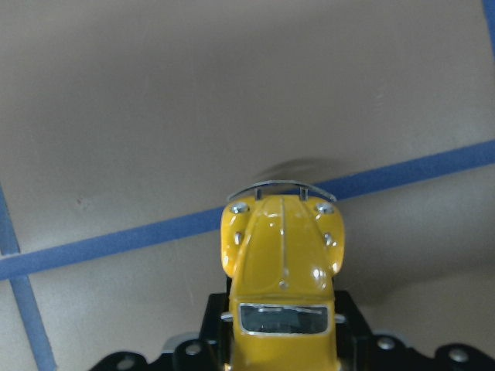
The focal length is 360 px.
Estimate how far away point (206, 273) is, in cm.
17.1
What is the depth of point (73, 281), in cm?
17.6
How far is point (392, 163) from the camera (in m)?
0.16
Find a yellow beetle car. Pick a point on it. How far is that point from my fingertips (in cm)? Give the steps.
Where the fingertips would meet: at (277, 315), depth ~ 16.0 cm
Yellow beetle car: at (282, 239), depth ~ 13.0 cm
Ahead = object depth - fingertip depth = 13.0 - 16.0 = -3.0 cm
Right of the fingertips ~ 0.0 cm
Down from the fingertips ~ -3.8 cm
Distance = sqrt(ahead**2 + right**2 + down**2) = sqrt((-3.0)**2 + 0.0**2 + (-3.8)**2) = 4.8 cm
